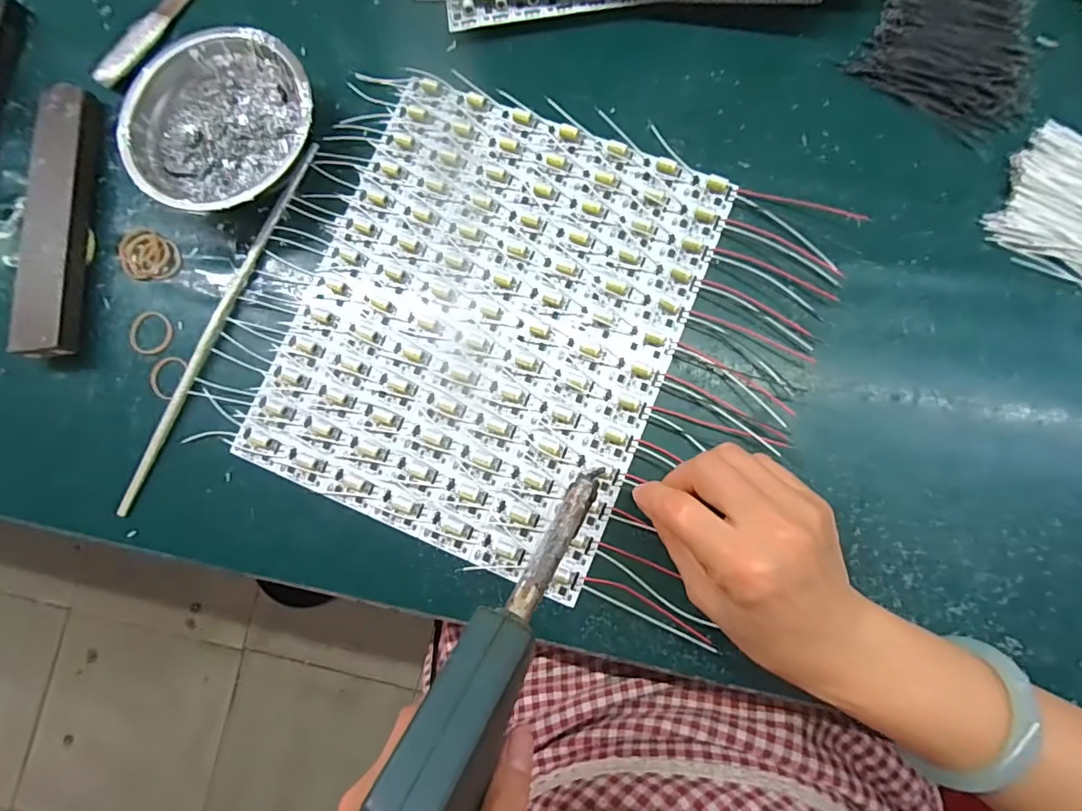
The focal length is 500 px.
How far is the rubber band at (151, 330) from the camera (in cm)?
34.6
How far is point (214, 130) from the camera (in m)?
0.322
